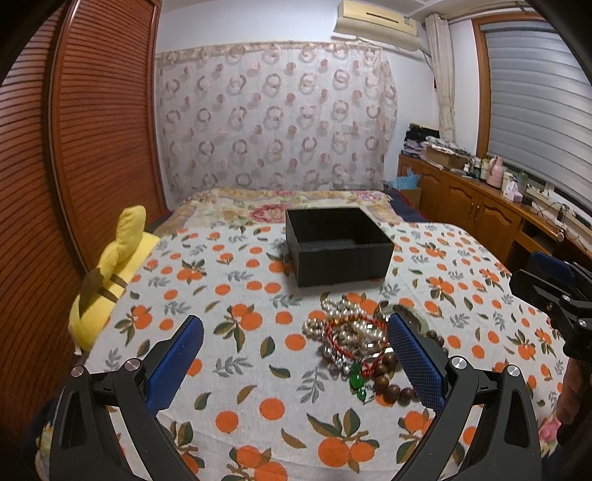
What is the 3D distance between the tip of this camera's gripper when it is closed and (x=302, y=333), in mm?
114

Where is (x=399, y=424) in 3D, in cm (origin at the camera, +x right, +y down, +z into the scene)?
(8.9, 14.7, 13.8)

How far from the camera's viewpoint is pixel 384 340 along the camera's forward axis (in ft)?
0.630

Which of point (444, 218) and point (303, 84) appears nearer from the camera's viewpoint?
point (444, 218)

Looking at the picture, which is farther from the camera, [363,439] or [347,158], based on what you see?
[347,158]

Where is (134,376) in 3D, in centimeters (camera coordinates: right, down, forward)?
(-5.3, 4.1, 5.3)

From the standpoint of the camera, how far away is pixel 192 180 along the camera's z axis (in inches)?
79.12

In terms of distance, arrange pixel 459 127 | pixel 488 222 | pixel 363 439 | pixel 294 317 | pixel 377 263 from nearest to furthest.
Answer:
pixel 363 439 < pixel 294 317 < pixel 377 263 < pixel 488 222 < pixel 459 127

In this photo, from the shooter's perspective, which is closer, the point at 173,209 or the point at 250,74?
the point at 250,74

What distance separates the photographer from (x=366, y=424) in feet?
0.472

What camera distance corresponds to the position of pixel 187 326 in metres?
0.092

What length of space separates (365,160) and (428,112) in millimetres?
980

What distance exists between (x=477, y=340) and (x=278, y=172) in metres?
2.128

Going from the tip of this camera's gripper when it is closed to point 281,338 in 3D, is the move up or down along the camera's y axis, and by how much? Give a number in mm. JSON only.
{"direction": "down", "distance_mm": 55}

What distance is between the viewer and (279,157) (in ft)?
6.631

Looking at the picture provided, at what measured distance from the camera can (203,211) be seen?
113.9 centimetres

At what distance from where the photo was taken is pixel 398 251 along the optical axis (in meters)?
0.370

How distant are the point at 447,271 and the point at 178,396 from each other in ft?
1.340

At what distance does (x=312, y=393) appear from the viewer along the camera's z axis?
0.172 metres

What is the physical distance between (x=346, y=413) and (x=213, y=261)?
11.07 inches

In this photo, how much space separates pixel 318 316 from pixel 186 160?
2.188 meters

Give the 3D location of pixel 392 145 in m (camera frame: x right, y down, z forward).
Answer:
(1.018, -1.115, 2.052)

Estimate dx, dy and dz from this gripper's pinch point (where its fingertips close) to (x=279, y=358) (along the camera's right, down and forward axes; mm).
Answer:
(-16, 68, 74)

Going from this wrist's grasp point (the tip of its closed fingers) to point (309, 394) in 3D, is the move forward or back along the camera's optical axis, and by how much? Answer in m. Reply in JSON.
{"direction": "forward", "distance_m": 0.041}

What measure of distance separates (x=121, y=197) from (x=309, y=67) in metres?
1.898

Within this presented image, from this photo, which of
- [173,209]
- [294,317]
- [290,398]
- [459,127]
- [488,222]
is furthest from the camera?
[173,209]

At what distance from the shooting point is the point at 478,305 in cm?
24.8
